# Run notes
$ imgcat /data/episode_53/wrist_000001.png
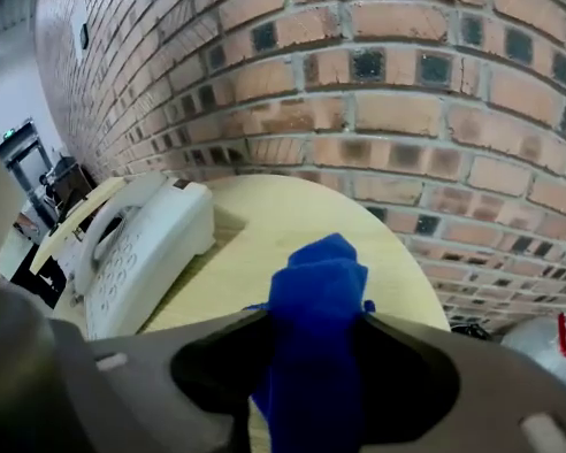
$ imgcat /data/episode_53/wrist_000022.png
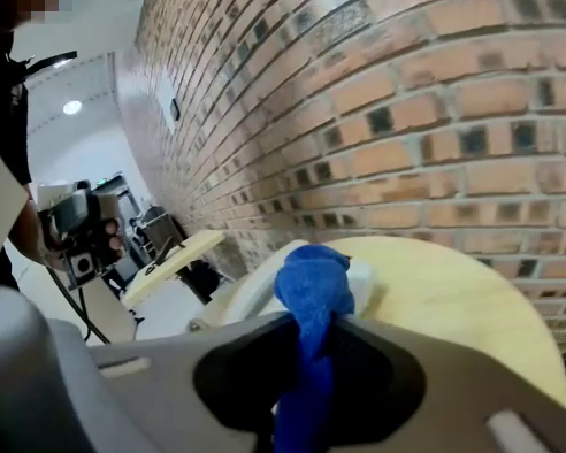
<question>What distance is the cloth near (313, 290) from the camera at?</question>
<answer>9.8cm</answer>
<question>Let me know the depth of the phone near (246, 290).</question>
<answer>24.5cm</answer>
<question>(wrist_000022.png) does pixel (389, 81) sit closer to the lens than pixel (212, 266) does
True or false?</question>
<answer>True</answer>
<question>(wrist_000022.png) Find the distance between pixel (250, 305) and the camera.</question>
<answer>23.6cm</answer>
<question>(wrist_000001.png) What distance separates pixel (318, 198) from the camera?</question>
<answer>23.6cm</answer>
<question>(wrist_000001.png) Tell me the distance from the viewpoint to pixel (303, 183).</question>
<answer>27.8cm</answer>
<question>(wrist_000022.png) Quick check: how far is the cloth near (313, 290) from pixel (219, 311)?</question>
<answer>34.4cm</answer>
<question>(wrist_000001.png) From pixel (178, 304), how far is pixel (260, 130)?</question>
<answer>28.5cm</answer>
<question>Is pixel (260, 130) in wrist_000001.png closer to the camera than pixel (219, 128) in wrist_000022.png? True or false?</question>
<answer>True</answer>
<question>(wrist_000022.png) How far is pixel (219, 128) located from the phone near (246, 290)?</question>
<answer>56.9cm</answer>
